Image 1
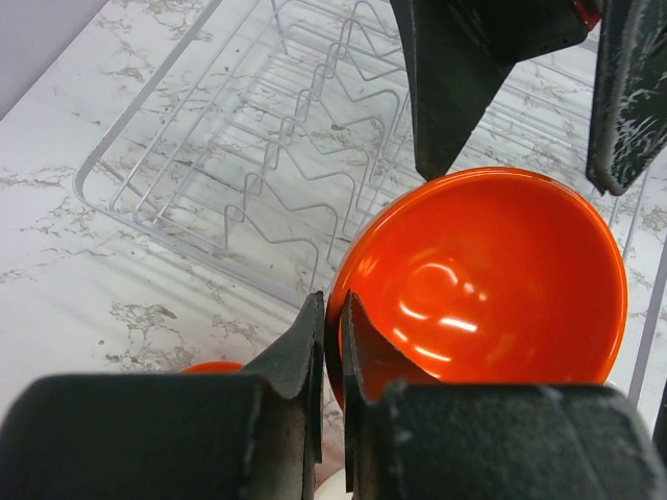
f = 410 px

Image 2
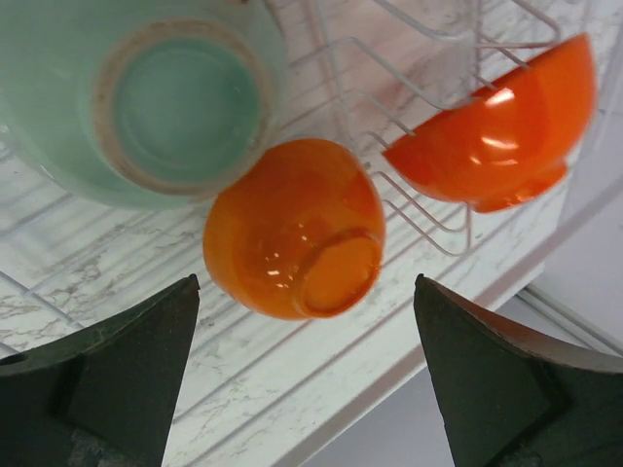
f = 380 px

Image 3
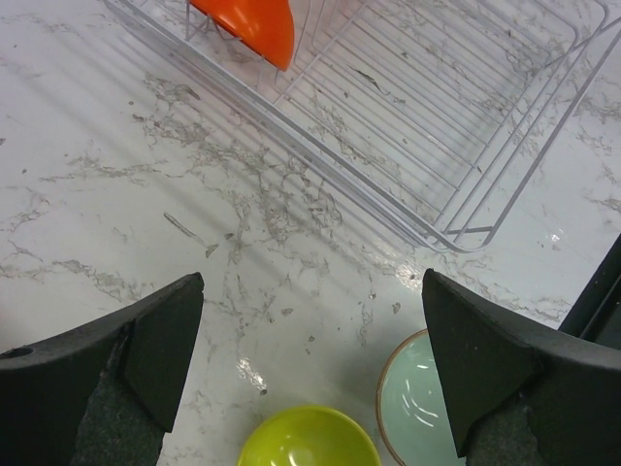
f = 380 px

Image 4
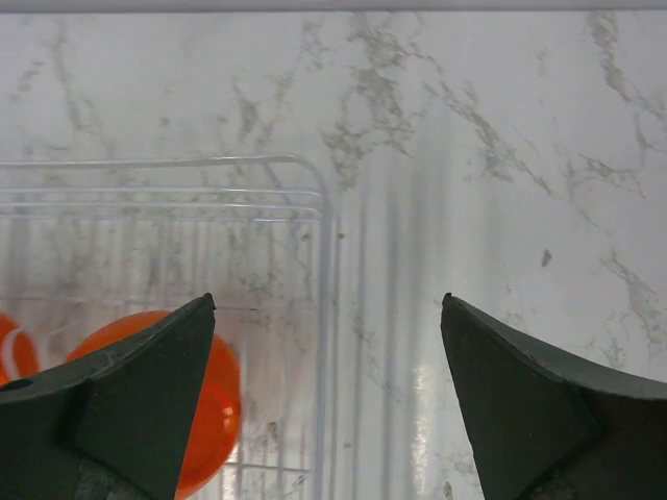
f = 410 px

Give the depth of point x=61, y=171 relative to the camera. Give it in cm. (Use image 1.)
~41 cm
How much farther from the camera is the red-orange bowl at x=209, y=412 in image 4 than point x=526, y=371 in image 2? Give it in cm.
13 cm
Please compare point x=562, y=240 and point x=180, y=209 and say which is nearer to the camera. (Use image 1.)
point x=562, y=240
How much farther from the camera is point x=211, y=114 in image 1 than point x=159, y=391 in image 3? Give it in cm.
33 cm
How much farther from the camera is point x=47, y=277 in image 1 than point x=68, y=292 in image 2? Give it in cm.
17 cm
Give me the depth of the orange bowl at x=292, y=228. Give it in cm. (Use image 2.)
~19 cm
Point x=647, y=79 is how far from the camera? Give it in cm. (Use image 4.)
~28 cm
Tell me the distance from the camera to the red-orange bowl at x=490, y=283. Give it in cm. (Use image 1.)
~17 cm
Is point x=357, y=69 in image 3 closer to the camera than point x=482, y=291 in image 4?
no
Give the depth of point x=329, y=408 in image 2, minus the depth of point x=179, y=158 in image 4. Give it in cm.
15 cm
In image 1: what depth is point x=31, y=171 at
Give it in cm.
~41 cm
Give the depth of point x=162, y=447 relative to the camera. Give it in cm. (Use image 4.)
~10 cm
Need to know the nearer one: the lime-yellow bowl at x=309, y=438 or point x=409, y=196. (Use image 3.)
the lime-yellow bowl at x=309, y=438
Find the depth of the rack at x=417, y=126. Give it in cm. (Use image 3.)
~40 cm
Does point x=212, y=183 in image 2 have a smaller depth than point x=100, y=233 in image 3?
yes
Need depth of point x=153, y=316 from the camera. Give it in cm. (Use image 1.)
~37 cm
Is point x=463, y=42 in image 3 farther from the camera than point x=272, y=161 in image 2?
yes
